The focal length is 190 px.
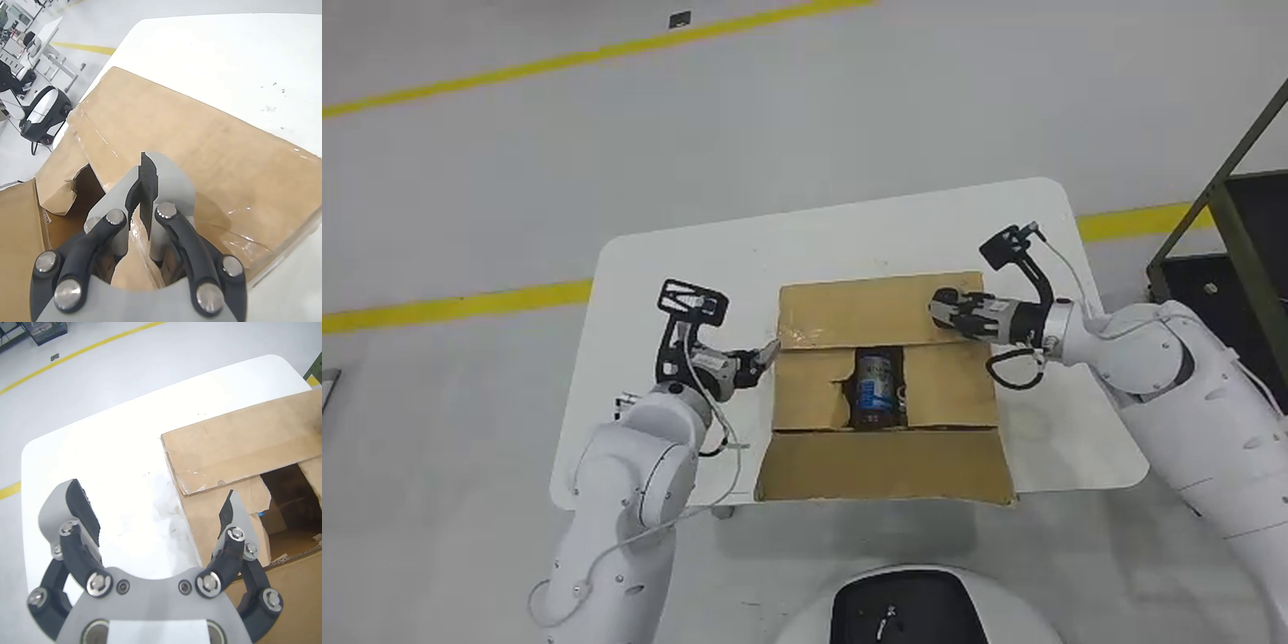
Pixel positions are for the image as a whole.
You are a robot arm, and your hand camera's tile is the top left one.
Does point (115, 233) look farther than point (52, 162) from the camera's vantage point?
No

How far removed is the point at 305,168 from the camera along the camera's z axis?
0.331 ft

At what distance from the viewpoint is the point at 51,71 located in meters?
3.080

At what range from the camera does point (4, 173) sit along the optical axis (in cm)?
262.6

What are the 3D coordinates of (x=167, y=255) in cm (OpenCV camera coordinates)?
(0.2, 4.3, 8.4)

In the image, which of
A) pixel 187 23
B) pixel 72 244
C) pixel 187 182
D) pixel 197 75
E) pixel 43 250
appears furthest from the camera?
pixel 187 23

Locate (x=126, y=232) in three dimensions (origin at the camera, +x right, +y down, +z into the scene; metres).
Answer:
(-0.016, 0.033, 0.084)

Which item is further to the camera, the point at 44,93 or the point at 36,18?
the point at 36,18

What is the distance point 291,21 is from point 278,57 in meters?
0.080

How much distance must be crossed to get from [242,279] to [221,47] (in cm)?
44.8

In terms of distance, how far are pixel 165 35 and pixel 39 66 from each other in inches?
159.88

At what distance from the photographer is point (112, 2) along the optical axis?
2995 millimetres

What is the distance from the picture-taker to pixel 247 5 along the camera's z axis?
130.4cm

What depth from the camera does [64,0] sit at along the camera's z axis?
4659mm

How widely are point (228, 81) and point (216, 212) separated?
0.317 m

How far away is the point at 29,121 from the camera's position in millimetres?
1884

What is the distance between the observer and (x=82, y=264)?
2.43 inches
